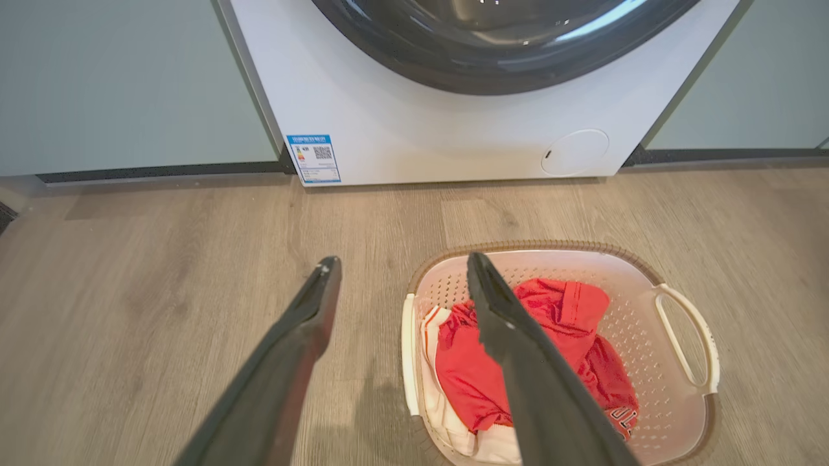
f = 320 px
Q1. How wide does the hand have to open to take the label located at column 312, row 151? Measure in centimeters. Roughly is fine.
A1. About 7 cm

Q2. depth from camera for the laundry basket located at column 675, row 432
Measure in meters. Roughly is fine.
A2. About 0.30 m

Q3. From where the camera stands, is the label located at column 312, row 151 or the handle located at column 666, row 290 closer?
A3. The handle

